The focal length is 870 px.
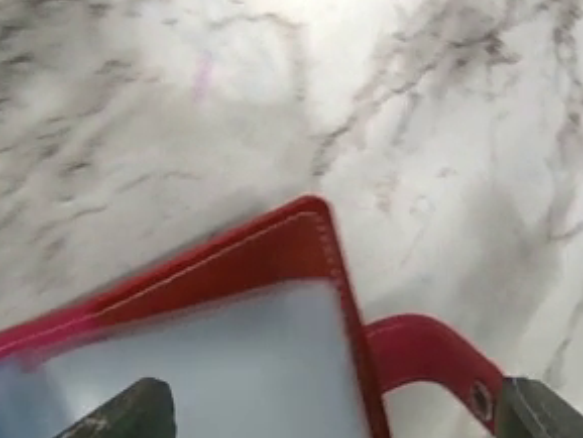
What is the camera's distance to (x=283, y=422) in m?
0.196

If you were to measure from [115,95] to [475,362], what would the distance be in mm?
104

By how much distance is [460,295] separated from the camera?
0.257m

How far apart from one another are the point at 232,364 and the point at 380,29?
9.5cm

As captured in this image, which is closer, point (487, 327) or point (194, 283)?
point (194, 283)

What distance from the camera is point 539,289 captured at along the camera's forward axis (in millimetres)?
279

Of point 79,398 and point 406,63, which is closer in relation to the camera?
point 79,398

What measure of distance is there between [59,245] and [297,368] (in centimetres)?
5.7

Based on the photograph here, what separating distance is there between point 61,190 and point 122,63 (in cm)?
2.9

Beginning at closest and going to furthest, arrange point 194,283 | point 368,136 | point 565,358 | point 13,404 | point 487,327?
point 13,404, point 194,283, point 368,136, point 487,327, point 565,358

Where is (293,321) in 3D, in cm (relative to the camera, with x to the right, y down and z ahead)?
(0.1, 2.3, 19.4)

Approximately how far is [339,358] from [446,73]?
0.289ft

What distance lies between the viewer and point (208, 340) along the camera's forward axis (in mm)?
185

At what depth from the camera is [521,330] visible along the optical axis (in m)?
0.276

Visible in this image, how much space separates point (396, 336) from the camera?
223mm

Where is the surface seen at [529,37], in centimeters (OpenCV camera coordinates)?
(7.2, -5.4, 26.0)

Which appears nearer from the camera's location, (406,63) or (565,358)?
(406,63)

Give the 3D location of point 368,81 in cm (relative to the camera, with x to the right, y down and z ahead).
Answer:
(2.0, -3.5, 22.5)

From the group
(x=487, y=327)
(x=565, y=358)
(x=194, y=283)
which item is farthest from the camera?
(x=565, y=358)

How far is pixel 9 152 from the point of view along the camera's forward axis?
17.5cm

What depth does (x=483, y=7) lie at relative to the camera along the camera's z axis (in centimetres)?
24.6

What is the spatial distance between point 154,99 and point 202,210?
27 mm

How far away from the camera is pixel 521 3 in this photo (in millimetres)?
255
